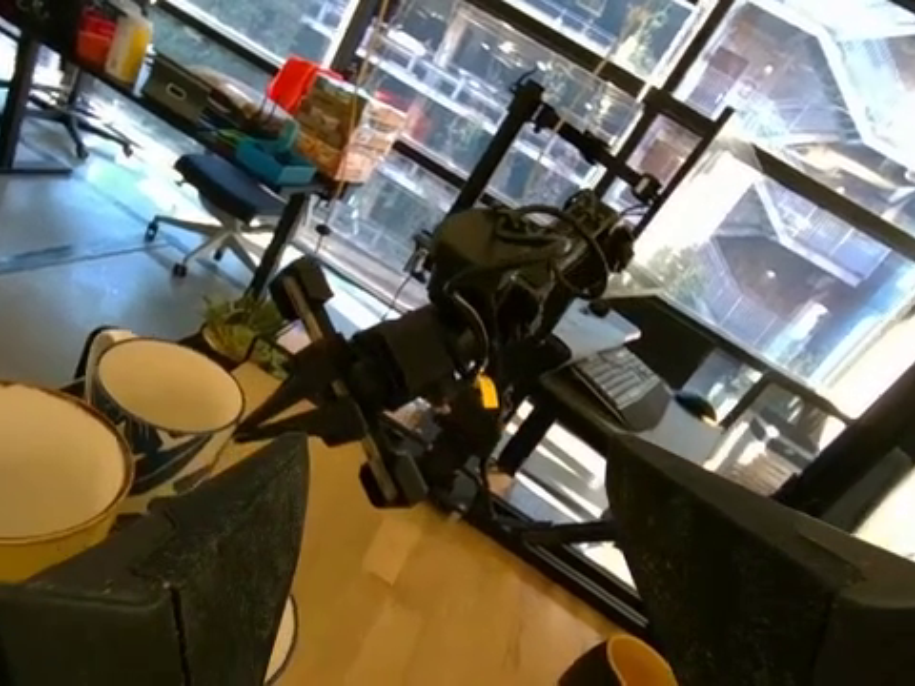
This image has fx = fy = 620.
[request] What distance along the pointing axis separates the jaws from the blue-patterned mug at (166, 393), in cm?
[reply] It's 21.9 cm.
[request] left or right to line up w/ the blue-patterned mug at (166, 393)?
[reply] The blue-patterned mug at (166, 393)? left.
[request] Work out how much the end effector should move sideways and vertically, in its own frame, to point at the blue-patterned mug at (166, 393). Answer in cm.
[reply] Move the gripper 14.1 cm to the left and 8.5 cm down.
